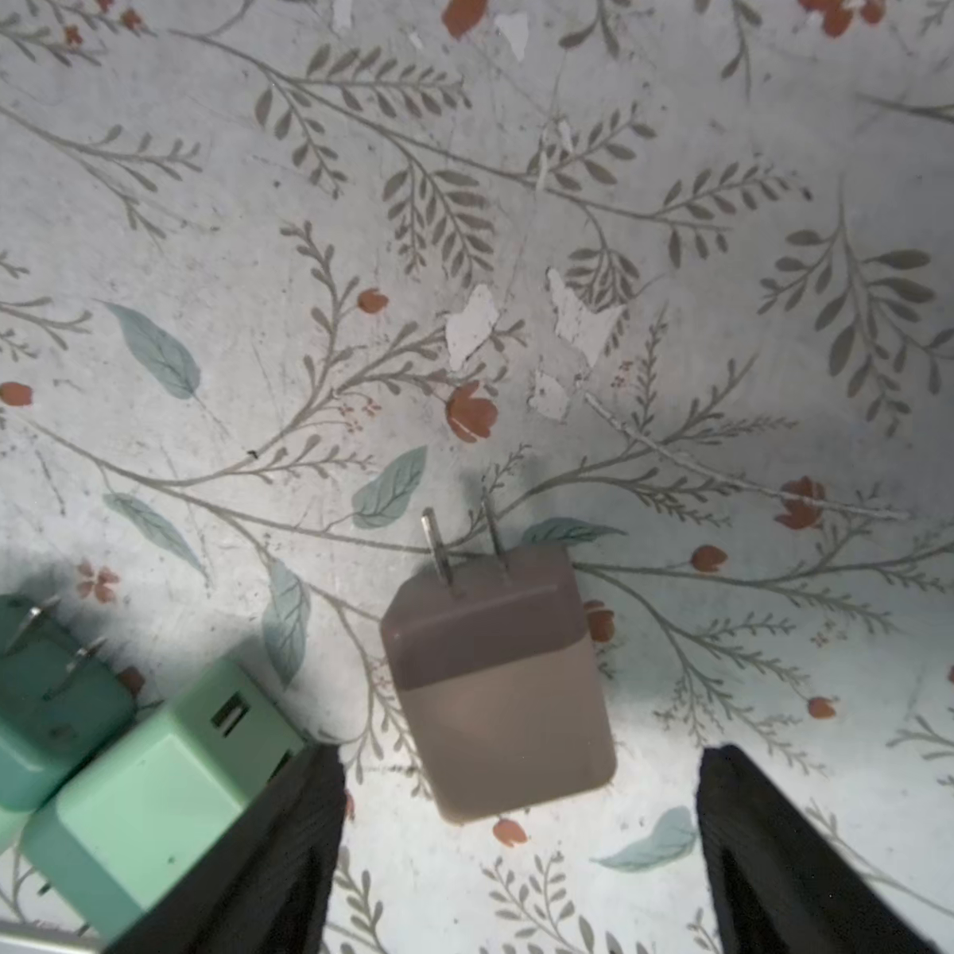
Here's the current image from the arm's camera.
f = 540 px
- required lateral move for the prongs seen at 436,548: left
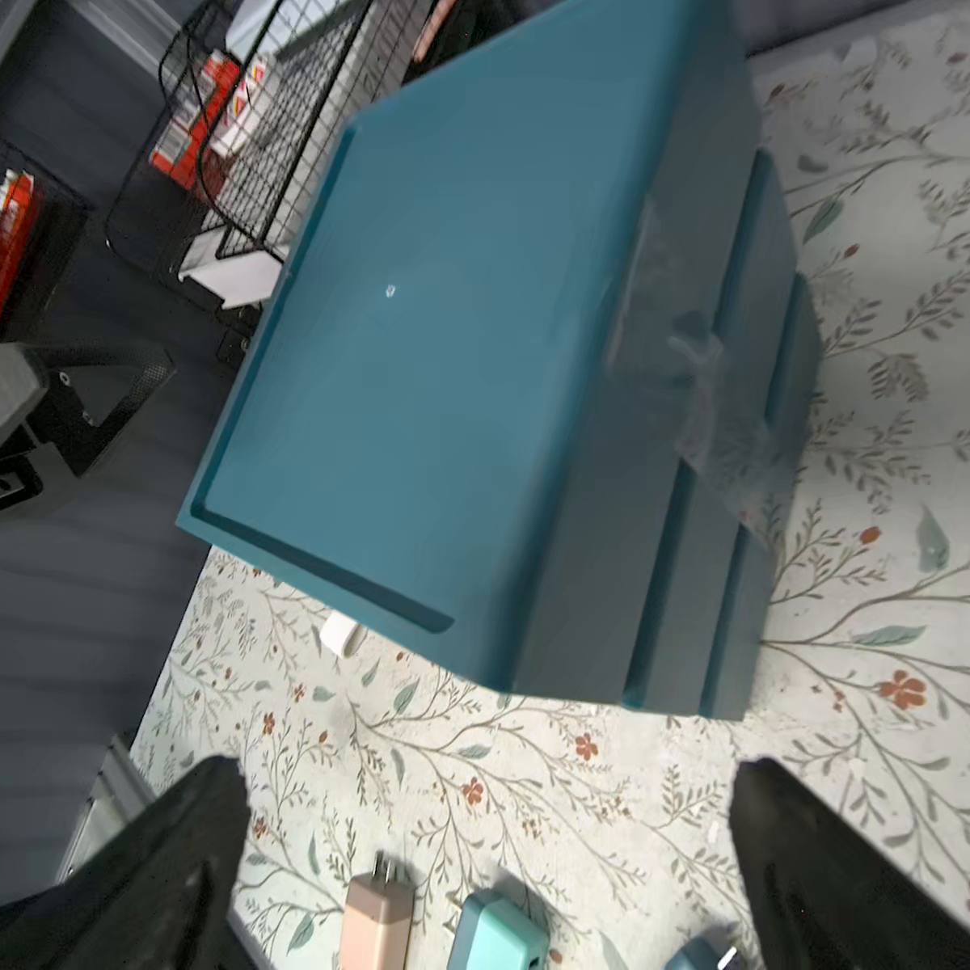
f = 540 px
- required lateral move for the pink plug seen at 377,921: left
